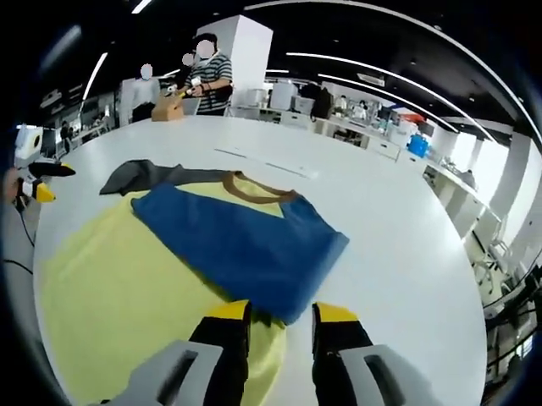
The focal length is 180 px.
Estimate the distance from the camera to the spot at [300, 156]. ~0.476 m
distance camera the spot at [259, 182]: ~0.322 m
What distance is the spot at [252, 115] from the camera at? ~2.452 m
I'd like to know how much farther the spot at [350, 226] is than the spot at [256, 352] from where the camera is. ~0.146 m
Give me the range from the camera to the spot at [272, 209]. ~0.253 m
